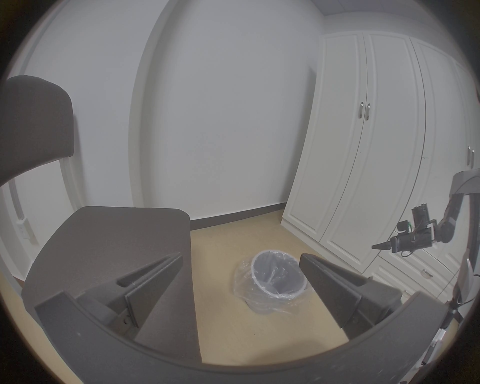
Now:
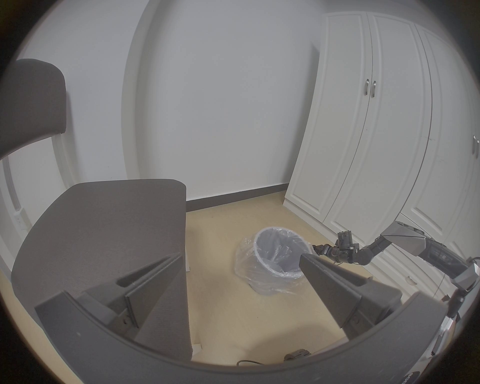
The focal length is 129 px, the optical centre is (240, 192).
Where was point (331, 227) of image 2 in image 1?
[327, 246]
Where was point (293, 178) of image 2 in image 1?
[290, 198]
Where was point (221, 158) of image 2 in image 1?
[221, 180]
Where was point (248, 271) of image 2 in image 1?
[246, 292]
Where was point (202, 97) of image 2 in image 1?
[204, 123]
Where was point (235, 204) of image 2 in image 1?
[234, 224]
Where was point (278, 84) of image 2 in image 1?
[276, 108]
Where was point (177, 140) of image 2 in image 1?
[179, 164]
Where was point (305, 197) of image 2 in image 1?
[302, 217]
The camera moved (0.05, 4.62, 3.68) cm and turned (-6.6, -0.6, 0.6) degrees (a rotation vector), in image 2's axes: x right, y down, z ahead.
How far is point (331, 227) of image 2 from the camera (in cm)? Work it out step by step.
Same point in image 1: (327, 246)
Lens distortion: too large to triangulate
Depth by eye: about 79.9 cm
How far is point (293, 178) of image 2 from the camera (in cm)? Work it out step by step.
Same point in image 1: (290, 198)
Lens distortion: small
Corrected for the turn = (290, 198) rotated by (6.6, 0.6, -0.6) degrees = (292, 183)
Parallax in y = 183 - 178 = 5 px, too small to triangulate
Depth by eye: about 103.0 cm
